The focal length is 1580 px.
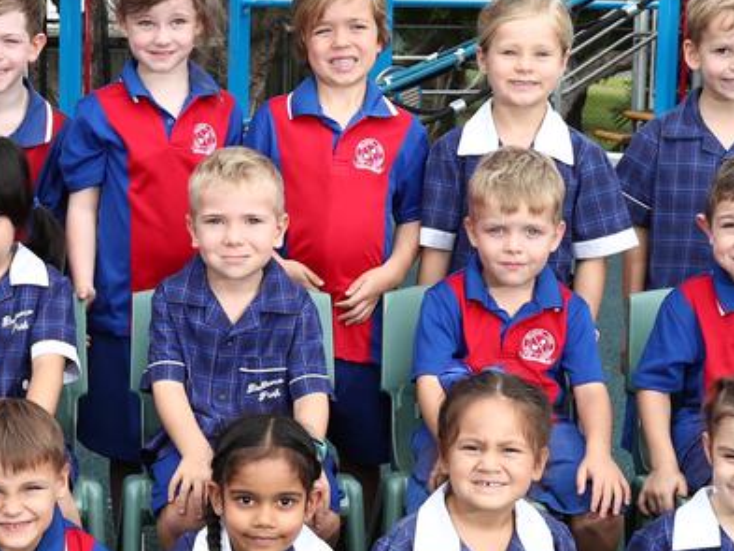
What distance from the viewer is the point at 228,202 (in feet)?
9.16

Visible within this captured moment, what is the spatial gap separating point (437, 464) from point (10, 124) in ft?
3.76

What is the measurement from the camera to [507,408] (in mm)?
2602

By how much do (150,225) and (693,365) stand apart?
3.49 feet

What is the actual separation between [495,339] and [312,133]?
0.57 m

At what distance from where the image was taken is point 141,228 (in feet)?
10.5

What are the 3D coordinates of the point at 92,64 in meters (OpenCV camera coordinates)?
(-1.82, -1.41, 10.39)

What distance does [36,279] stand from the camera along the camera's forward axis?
9.43 ft

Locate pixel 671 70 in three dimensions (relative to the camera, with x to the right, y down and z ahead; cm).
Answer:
(194, -135, 1082)

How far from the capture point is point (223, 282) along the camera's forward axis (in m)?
2.87

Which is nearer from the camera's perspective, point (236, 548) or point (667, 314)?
point (236, 548)

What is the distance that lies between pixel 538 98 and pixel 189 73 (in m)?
0.70

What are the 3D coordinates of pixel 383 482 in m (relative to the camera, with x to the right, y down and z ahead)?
(0.02, 0.38, 3.01)

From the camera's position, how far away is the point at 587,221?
126 inches

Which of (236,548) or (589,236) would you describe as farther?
(589,236)

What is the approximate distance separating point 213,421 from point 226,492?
329 mm

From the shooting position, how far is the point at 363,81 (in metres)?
3.25

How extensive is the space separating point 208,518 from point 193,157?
88 cm

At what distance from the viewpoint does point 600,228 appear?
3.19 meters

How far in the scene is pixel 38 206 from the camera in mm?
3067
